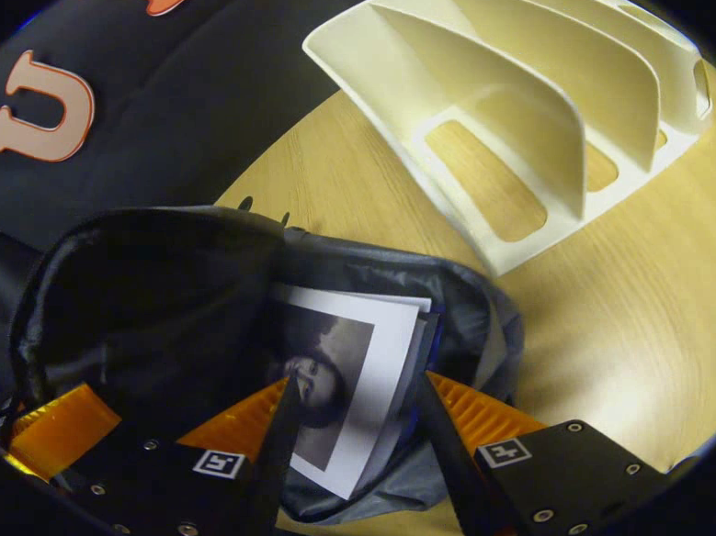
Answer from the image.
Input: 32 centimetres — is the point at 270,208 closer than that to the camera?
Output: No
